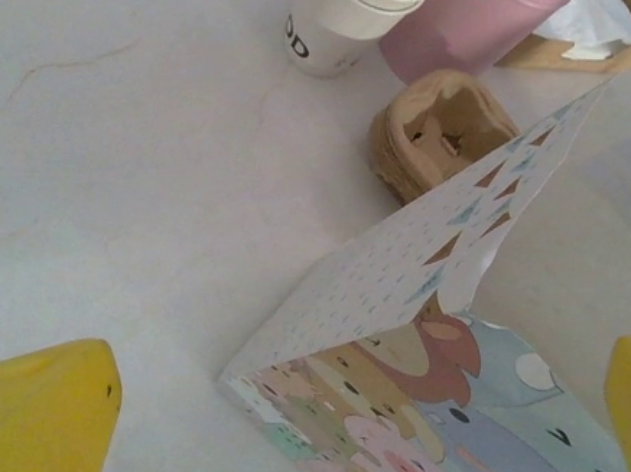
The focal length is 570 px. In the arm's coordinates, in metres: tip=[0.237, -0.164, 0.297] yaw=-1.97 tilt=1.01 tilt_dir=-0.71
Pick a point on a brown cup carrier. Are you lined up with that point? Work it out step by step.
Brown cup carrier: pixel (444, 123)
Spot straight below the gripper: (146, 432)
Offset right in the picture ~ 0.191 m
Offset up in the picture ~ 0.225 m
Picture right, in the arm's axes = (cos(yaw), sin(yaw)) = (cos(-1.97), sin(-1.97)) = (-0.389, -0.921)
Picture up, in the arm's axes = (-sin(yaw), cos(yaw)) = (0.921, -0.389)
Move = offset right * picture right + offset up * picture up = 0.191 * (-0.389, -0.921) + 0.225 * (0.921, -0.389) = (0.133, -0.263) m
New position = tip + move = (0.237, -0.164) + (0.133, -0.263) = (0.370, -0.427) m
Distance to move = sqrt(0.133**2 + (-0.263)**2) = 0.295 m
Lined up (within 0.02 m)? 0.295 >= 0.02, so no
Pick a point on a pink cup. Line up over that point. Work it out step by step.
Pink cup: pixel (488, 3)
Spot straight below the gripper: (146, 432)
Offset right in the picture ~ 0.181 m
Offset up in the picture ~ 0.280 m
Picture right, in the arm's axes = (cos(yaw), sin(yaw)) = (cos(-1.97), sin(-1.97)) = (-0.389, -0.921)
Picture up, in the arm's axes = (-sin(yaw), cos(yaw)) = (0.921, -0.389)
Move = offset right * picture right + offset up * picture up = 0.181 * (-0.389, -0.921) + 0.280 * (0.921, -0.389) = (0.187, -0.276) m
New position = tip + move = (0.237, -0.164) + (0.187, -0.276) = (0.424, -0.440) m
Distance to move = sqrt(0.187**2 + (-0.276)**2) = 0.333 m
Already lined up (within 0.02 m)? 0.333 >= 0.02, so no
